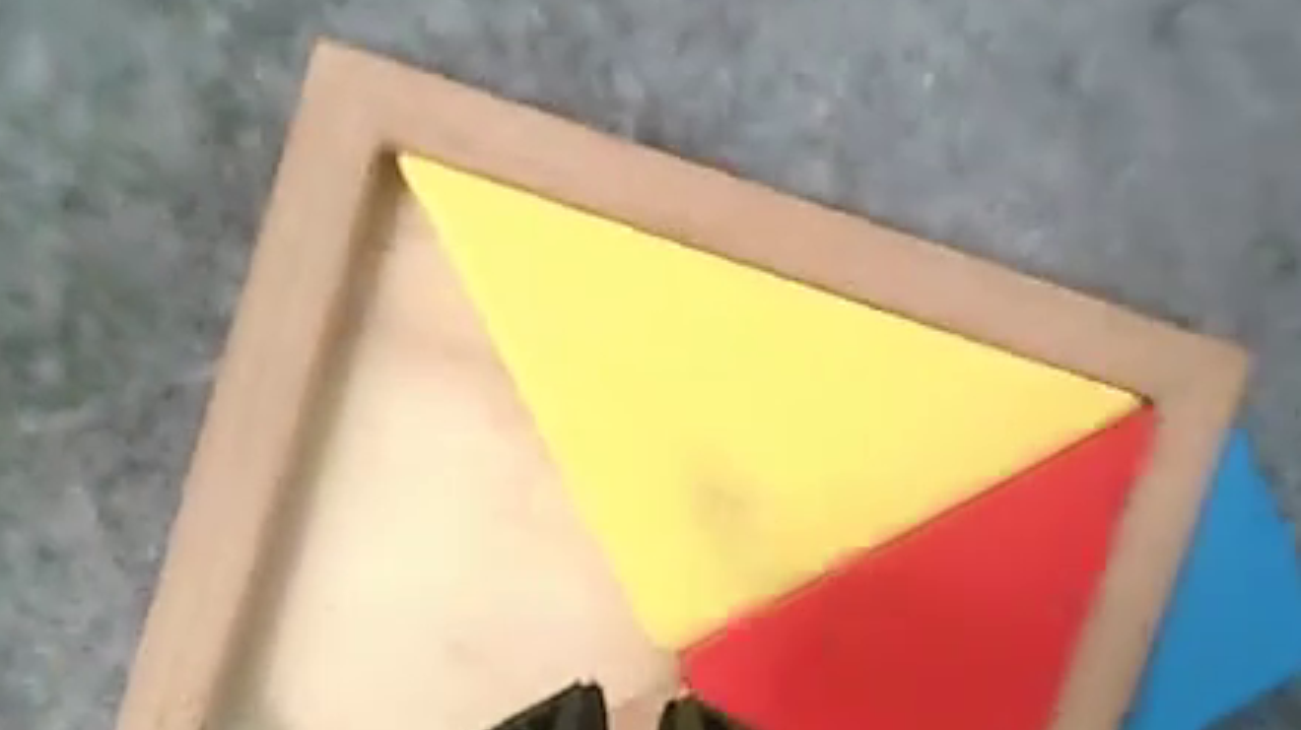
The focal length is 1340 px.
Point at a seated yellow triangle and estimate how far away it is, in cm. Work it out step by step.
Position in the image: (749, 427)
Endpoints: (650, 634), (770, 272)
Size in pixels = √((770 - 650)² + (634 - 272)²) = 381 px
True size ≈ 4.8 cm
Distance from the camera = focal length × true size / size in pixels = 1340 × 4.8 / 381 = 16.9 cm
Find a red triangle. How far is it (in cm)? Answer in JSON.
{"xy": [906, 672], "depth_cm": 17.2}
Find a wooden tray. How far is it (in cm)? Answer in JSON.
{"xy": [368, 447], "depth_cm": 17.2}
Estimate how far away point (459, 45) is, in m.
0.171
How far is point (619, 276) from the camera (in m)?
0.167
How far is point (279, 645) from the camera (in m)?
0.174
